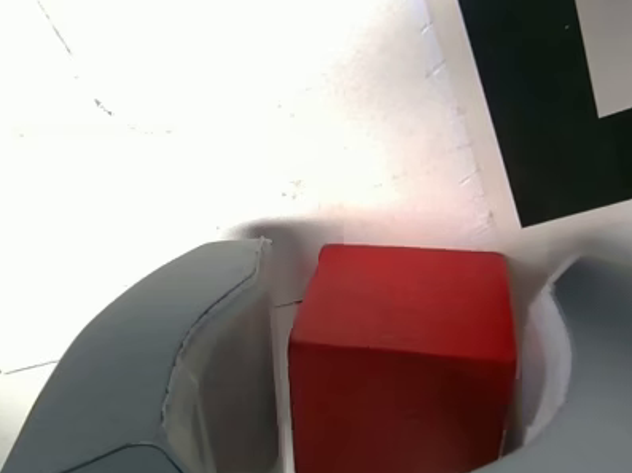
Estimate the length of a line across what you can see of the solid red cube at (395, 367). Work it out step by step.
True span ≈ 4.0 cm
Edge pixels: (288, 365), (514, 370)
Apparent span = √((514 - 288)² + (370 - 365)²) = 226 px
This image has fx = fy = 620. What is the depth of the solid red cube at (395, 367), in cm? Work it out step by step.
Depth = focal length × true span / apparent span = 620 × 4.0 / 226 = 11.0 cm
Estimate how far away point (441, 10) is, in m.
0.113
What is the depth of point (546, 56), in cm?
11.3
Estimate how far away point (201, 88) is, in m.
0.132
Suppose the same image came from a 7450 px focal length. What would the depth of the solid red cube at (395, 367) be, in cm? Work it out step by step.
Depth = focal length × true span / apparent span = 7450 × 4.0 / 226 = 131.9 cm
